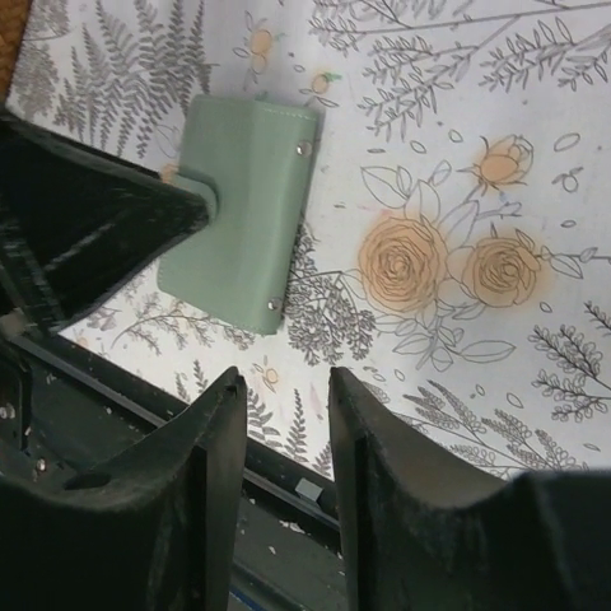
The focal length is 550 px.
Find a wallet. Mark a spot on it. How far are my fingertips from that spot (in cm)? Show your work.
Where the fingertips would meet: at (287, 379), depth: about 14.9 cm
Wallet: at (250, 136), depth: about 25.2 cm
Forward = object depth - fingertip depth = 25.2 - 14.9 = 10.3 cm
Right of the fingertips: about -1.8 cm
Down from the fingertips: about -9.9 cm
Total distance = sqrt(forward^2 + right^2 + down^2) = sqrt(10.3^2 + (-1.8)^2 + (-9.9)^2) = 14.4 cm
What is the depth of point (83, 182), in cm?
19.2
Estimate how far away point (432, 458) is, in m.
0.085
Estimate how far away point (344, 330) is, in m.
0.249
